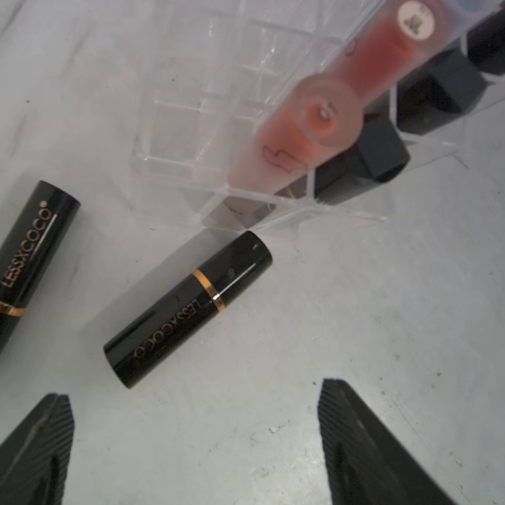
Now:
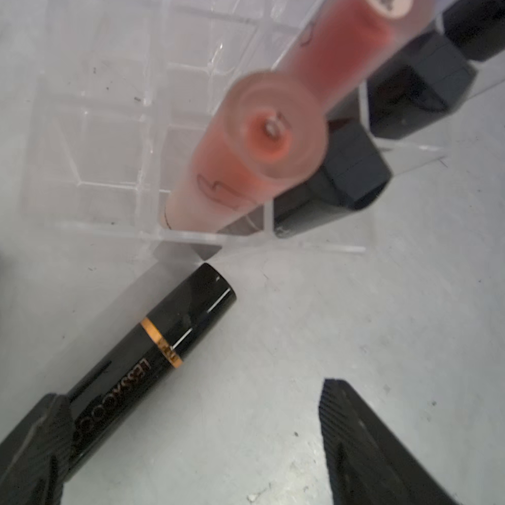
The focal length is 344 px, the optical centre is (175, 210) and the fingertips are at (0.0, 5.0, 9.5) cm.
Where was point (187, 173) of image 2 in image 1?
[252, 146]
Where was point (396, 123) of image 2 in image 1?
[419, 122]
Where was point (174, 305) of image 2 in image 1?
[221, 262]
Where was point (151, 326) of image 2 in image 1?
[202, 275]
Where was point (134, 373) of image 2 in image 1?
[187, 309]
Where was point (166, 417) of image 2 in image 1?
[206, 354]
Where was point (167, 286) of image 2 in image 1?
[212, 249]
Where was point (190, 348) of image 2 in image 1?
[231, 298]
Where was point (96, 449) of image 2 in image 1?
[147, 372]
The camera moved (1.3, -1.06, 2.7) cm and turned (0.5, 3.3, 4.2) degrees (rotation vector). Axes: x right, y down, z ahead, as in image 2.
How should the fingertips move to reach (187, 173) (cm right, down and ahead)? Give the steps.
In image 1: (252, 146)
Lens distortion: small
With the camera's turn undone = (252, 146) rotated by (-0.5, -3.3, -4.2) degrees = (227, 145)
Disparity in x = 227 - 187 = 40 px
Pixels from centre = 227 - 175 = 52 px
Depth = (focal length · move right - pixels from centre · move ahead) / disparity = (344 · 1.3 - 52 · 2.7) / 40 = (447.2 - 140.4) / 40 = 306.8 / 40 = 7.7 cm
Right of the camera = (x - centre x) · depth / focal length = (187 - 175) · 7.7 / 344 = 0.3 cm
Down from the camera = (y - centre y) · depth / focal length = (173 - 210) · 7.7 / 344 = -0.8 cm
Offset = (right, down, depth) - fingertips = (0.3, -0.8, 7.7) - (0.0, 5.0, 9.5) = (0.3, -5.8, -1.8) cm
Would closing now pinch that exact spot? no
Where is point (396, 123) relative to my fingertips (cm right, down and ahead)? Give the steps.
In image 1: (419, 122)
Lens distortion: small
With the camera's turn undone = (419, 122) rotated by (-0.5, -3.3, -4.2) degrees = (383, 112)
Disparity in x = 383 - 396 = -13 px
Pixels from centre = 383 - 175 = 208 px
Depth = (focal length · move right - pixels from centre · move ahead) / disparity = (344 · 1.3 - 208 · 2.7) / (-13) = (447.2 - 561.6) / (-13) = -114.4 / (-13) = 8.8 cm
Right of the camera = (x - centre x) · depth / focal length = (396 - 175) · 8.8 / 344 = 5.7 cm
Down from the camera = (y - centre y) · depth / focal length = (123 - 210) · 8.8 / 344 = -2.2 cm
Offset = (right, down, depth) - fingertips = (5.7, -2.2, 8.8) - (0.0, 5.0, 9.5) = (5.7, -7.2, -0.7) cm
Would closing now pinch that exact spot? no
